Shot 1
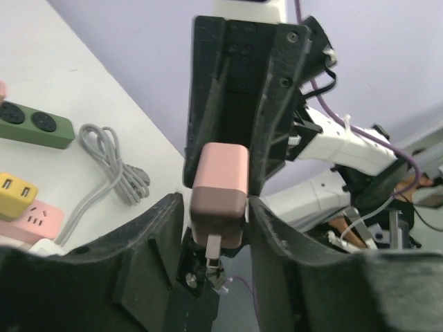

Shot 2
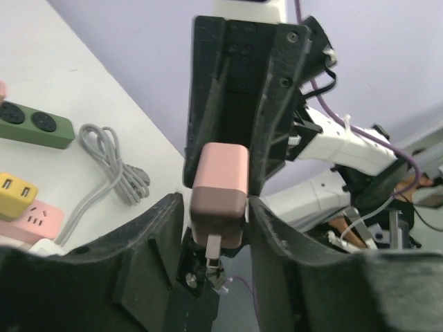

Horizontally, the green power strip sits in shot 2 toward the left.
